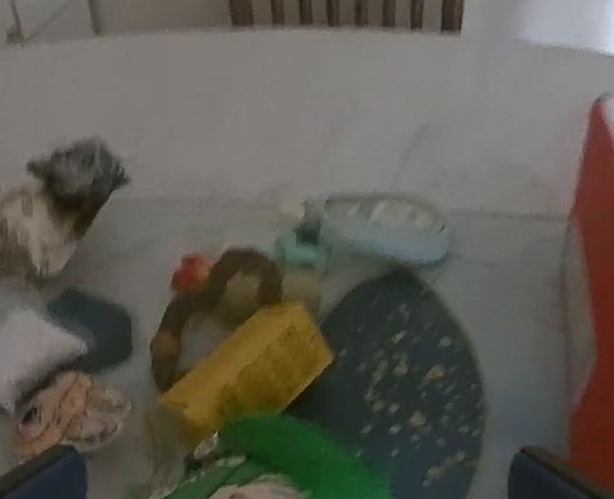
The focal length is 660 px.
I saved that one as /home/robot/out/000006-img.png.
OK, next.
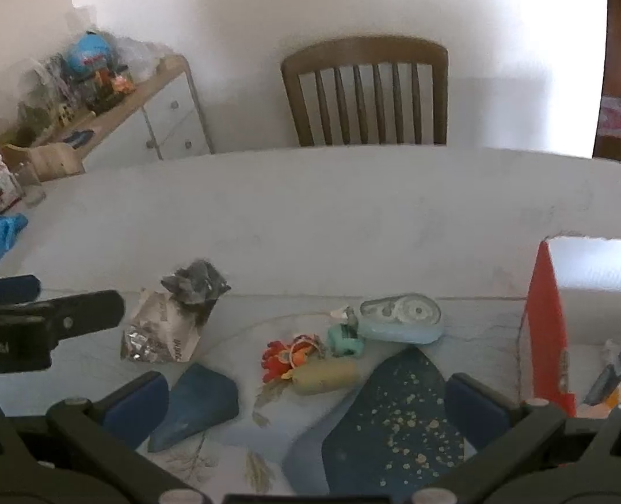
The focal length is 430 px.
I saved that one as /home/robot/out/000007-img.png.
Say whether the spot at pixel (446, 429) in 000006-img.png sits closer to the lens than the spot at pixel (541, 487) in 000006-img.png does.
nope
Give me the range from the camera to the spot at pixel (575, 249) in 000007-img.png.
23.4 centimetres
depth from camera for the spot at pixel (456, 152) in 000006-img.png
42.6 centimetres
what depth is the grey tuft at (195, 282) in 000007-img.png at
33.0 centimetres
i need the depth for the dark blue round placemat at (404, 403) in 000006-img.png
27.6 centimetres
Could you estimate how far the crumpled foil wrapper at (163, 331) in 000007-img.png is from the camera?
31.9 centimetres
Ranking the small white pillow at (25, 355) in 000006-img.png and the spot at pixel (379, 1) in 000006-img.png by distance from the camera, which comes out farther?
the spot at pixel (379, 1) in 000006-img.png
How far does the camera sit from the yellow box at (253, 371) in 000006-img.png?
25.3 centimetres
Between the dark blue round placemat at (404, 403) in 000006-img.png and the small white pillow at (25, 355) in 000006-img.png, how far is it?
17.7 centimetres
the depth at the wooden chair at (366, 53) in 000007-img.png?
97.0 centimetres
